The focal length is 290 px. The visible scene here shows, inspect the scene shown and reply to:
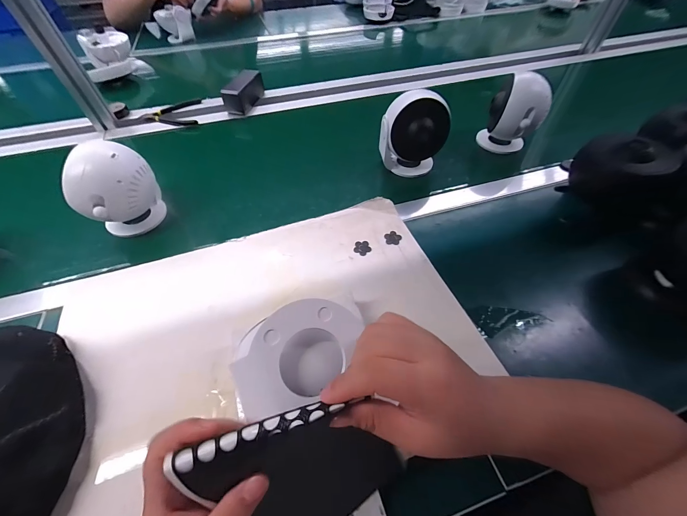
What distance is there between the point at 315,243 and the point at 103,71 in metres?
0.854

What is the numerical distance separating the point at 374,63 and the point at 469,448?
1.595m

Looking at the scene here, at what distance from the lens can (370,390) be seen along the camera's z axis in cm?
16.1

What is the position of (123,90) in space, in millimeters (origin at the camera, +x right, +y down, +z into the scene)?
(-643, -488, 846)

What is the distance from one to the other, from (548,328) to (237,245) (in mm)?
445

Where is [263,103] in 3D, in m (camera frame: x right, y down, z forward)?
(-0.208, -0.402, 0.756)

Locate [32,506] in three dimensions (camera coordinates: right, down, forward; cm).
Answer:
(-26.0, 20.8, 24.3)

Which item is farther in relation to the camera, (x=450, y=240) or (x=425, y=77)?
(x=425, y=77)

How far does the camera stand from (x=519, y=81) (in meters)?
0.531

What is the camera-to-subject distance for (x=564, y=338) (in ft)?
1.180

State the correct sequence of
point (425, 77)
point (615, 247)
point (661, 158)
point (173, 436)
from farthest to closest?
point (425, 77) > point (615, 247) > point (661, 158) > point (173, 436)

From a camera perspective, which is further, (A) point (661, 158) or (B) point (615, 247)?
(B) point (615, 247)

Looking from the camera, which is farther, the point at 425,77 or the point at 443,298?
the point at 425,77

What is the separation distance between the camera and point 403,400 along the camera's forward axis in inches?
6.23

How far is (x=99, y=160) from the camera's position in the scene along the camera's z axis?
1.285ft

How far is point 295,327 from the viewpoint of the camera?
217mm

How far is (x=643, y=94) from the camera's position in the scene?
1.006m

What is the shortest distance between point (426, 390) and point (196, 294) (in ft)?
1.123

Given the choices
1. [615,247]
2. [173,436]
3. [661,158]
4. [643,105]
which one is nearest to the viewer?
[173,436]

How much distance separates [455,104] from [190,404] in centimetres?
88.9

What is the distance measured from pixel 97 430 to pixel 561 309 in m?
0.578

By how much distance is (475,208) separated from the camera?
0.500 meters

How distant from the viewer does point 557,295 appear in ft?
1.402
